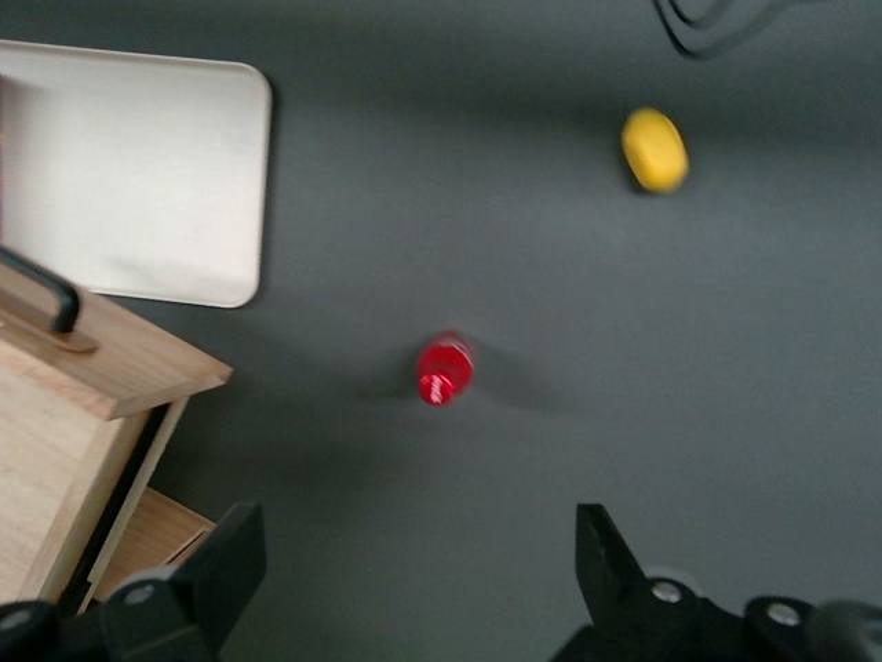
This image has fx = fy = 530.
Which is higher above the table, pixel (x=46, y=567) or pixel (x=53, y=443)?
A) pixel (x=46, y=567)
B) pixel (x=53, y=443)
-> A
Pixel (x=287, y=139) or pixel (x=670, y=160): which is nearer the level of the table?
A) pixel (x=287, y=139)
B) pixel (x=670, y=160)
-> A
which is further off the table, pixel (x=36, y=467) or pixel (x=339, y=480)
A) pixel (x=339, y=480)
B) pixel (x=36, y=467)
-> B
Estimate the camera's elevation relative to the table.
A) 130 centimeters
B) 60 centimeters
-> B
